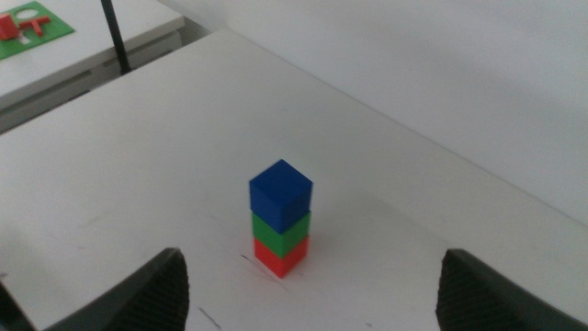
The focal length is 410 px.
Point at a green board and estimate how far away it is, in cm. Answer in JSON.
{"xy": [56, 28], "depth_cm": 88.2}
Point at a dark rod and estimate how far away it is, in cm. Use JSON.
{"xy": [113, 30], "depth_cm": 81.8}
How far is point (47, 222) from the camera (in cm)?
57.9
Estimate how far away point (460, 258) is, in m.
0.106
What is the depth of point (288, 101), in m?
0.777
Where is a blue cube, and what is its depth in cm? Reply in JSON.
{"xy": [280, 188], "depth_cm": 43.5}
